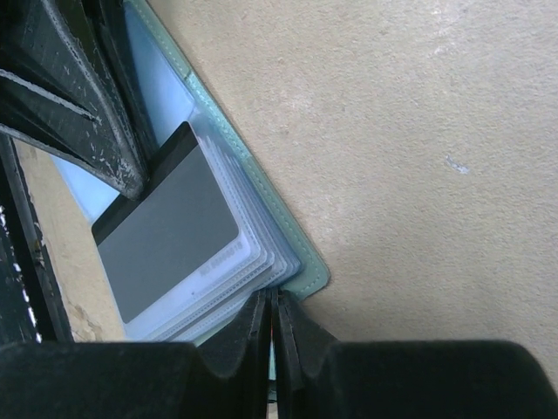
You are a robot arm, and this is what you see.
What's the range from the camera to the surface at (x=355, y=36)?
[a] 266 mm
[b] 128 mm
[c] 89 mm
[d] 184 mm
[b] 128 mm
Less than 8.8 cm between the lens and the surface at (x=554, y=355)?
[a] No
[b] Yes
[a] No
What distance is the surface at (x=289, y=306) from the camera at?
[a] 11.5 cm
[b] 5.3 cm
[a] 11.5 cm
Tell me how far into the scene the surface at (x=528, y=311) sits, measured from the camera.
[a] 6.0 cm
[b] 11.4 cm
[b] 11.4 cm
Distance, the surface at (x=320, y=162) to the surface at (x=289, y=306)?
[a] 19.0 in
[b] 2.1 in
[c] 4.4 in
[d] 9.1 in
[b] 2.1 in
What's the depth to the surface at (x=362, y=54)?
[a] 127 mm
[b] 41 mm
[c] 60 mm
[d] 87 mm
[a] 127 mm
